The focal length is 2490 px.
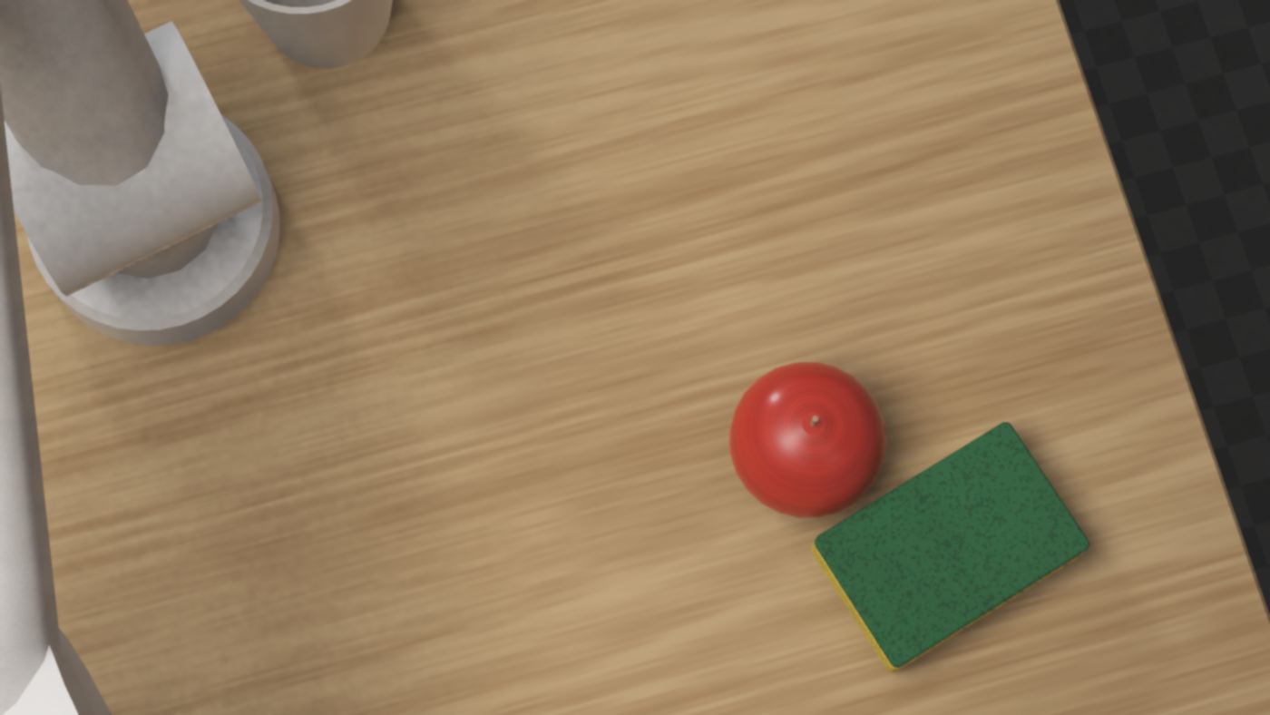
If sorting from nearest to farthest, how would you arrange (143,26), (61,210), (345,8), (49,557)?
(49,557)
(61,210)
(345,8)
(143,26)

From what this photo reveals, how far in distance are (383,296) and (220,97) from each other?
126 mm

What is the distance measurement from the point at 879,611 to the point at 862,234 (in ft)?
0.601

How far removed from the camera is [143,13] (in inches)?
46.95

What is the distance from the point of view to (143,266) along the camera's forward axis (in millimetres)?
1106

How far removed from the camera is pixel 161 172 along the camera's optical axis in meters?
1.028

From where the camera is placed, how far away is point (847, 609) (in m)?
1.126

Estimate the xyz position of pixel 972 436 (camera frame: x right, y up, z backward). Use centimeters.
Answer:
(15.6, -3.7, -114.7)

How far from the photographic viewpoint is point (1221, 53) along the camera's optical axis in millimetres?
2032

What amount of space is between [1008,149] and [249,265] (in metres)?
0.361

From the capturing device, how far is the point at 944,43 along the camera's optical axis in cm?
119.4

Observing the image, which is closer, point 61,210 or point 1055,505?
point 61,210

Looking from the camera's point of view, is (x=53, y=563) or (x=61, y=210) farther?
(x=53, y=563)

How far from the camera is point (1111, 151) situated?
2.010 meters

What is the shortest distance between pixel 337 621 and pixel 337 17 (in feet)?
0.887

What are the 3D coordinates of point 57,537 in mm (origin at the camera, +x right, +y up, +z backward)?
(-262, -82, -1130)

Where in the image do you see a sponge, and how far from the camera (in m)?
[949,546], 1.109 m

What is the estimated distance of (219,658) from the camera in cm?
111.7
